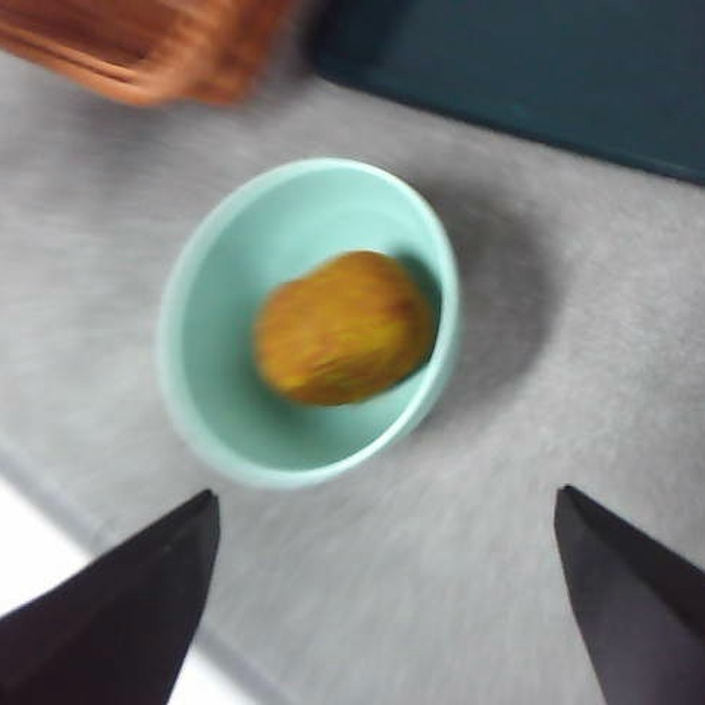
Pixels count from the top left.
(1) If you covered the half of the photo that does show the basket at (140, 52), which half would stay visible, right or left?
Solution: right
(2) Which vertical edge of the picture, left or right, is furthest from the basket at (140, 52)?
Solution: right
